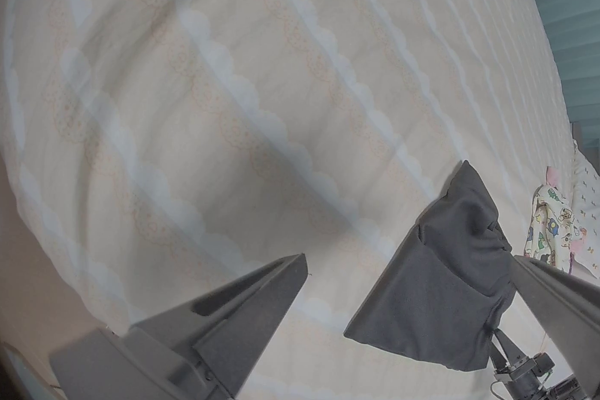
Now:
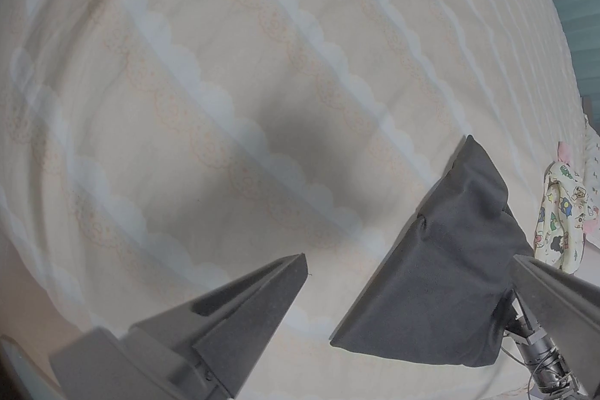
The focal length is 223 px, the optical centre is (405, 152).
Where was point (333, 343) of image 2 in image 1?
[347, 336]
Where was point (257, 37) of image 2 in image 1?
[306, 76]
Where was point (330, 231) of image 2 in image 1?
[354, 237]
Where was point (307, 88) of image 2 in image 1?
[343, 120]
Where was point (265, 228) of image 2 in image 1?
[305, 232]
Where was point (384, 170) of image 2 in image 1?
[398, 188]
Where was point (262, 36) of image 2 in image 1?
[309, 75]
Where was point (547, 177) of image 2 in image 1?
[536, 199]
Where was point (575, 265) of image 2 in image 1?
hidden
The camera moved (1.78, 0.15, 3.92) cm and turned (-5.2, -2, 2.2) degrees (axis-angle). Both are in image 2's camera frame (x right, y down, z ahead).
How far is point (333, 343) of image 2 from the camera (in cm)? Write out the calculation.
In image 1: (347, 336)
Lens distortion: too large to triangulate
Depth by eye ≈ 13.3 cm
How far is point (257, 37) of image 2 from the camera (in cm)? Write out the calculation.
In image 1: (306, 76)
Lens distortion: too large to triangulate
Depth by eye ≈ 10.9 cm
